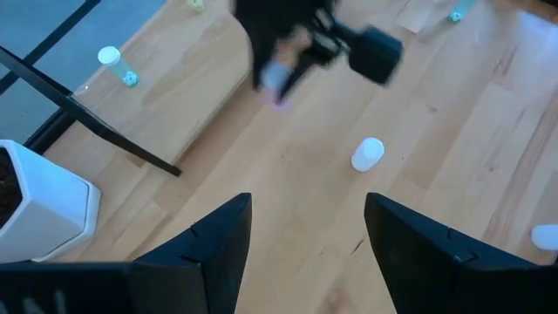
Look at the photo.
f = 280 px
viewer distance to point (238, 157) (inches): 17.3
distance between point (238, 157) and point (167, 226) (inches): 5.7
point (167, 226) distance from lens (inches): 16.2
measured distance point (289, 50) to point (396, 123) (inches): 10.7
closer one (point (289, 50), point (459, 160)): point (289, 50)
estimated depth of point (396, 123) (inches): 17.7
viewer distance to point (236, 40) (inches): 17.6
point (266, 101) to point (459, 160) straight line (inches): 12.5
